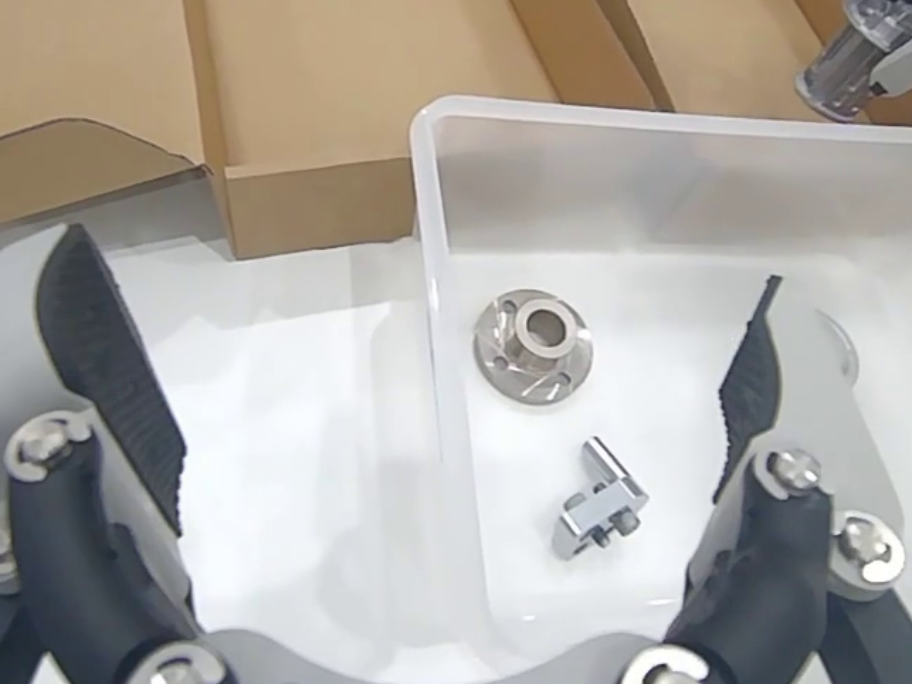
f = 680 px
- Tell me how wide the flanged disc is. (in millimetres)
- A gripper closing on the flanged disc needs an opening of about 56 mm.
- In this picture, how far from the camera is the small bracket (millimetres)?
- In this image, the depth of the small bracket is roughly 279 mm.
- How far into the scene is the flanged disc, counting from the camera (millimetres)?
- The flanged disc appears at a camera distance of 308 mm.
